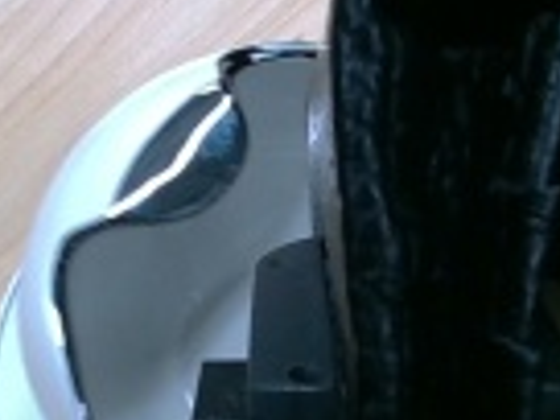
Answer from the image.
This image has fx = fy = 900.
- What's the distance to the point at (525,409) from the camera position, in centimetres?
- 7 cm
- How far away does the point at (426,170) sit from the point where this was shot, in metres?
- 0.08 m
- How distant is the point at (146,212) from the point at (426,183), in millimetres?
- 128 mm
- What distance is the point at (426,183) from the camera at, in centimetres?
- 8 cm
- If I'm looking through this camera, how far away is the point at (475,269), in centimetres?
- 8 cm
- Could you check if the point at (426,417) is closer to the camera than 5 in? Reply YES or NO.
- YES
